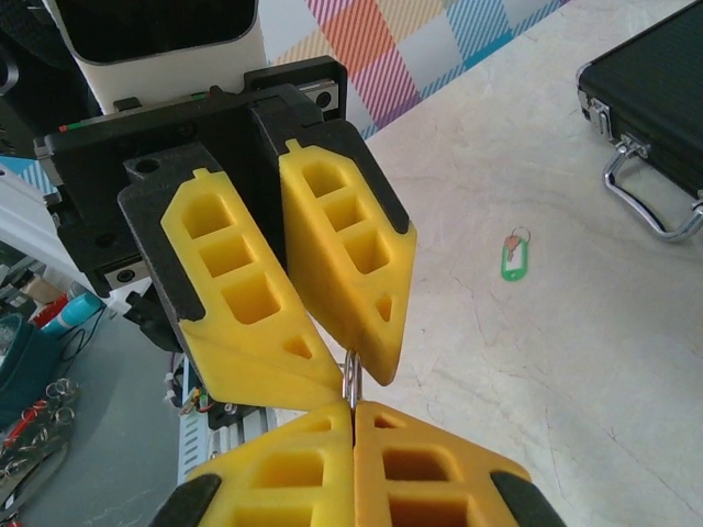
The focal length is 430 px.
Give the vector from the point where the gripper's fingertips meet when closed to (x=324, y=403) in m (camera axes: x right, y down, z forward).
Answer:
(-0.006, -0.004, 0.004)

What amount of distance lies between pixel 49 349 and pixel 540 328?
0.781 metres

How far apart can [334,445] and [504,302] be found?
344 mm

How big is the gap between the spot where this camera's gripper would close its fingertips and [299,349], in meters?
0.021

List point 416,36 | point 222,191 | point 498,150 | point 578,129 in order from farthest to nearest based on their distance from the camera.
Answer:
point 416,36 > point 498,150 > point 578,129 > point 222,191

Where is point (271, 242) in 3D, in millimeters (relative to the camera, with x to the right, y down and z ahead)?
(-26, -8, 154)

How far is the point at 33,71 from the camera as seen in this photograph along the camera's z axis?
7.11 inches

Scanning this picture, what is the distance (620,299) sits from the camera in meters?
0.335

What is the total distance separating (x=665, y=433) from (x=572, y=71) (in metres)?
0.437

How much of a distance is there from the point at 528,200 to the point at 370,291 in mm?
389

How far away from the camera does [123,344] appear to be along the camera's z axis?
0.679 meters

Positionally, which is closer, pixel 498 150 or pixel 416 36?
pixel 498 150

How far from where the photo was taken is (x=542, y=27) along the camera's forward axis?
624mm

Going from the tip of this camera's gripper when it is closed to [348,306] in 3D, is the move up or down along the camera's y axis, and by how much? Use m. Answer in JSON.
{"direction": "up", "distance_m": 0.024}

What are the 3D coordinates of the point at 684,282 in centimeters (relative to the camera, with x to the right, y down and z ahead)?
(25.2, 1.3, 31.8)

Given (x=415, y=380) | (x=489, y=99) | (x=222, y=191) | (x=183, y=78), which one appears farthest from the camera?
(x=489, y=99)

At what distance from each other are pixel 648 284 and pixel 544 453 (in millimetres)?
154

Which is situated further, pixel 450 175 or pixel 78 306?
pixel 78 306

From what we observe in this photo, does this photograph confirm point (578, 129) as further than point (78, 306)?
No

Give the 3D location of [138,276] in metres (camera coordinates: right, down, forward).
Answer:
(-0.072, 0.004, 0.150)

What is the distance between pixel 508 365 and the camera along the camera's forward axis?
1.144 ft

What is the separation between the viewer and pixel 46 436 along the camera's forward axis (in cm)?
61.4

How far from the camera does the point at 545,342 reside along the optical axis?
34.5cm

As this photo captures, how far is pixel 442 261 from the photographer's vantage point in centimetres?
45.1

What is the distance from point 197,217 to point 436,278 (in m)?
0.359

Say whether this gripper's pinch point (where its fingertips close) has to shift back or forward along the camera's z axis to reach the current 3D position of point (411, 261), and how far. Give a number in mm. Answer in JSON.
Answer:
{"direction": "forward", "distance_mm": 20}

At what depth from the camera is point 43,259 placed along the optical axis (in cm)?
39.5
